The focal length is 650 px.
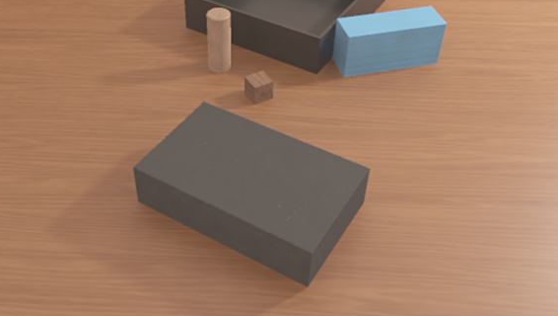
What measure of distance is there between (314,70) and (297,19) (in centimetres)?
13.9

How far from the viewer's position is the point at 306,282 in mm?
648

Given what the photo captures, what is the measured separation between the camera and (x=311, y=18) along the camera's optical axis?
3.321 ft

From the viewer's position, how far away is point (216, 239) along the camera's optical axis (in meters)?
0.686

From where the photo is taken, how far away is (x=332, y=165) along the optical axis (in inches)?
27.58

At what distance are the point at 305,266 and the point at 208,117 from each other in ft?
0.721

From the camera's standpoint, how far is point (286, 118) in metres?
0.839

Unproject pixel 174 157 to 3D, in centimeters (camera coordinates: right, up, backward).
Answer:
(-11.3, 0.0, -69.9)

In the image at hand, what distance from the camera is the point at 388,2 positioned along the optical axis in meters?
1.060

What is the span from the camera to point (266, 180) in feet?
2.232

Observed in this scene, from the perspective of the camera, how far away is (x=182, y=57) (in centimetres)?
92.9

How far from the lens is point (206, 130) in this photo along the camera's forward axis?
0.733m

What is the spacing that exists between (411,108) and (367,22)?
133 millimetres

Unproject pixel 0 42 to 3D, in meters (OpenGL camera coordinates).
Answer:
(-0.416, 0.172, -0.942)

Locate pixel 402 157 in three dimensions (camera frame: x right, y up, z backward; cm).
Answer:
(14.8, 0.1, -79.5)

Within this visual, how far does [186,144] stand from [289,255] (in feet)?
0.575

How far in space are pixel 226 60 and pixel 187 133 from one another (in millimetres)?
200
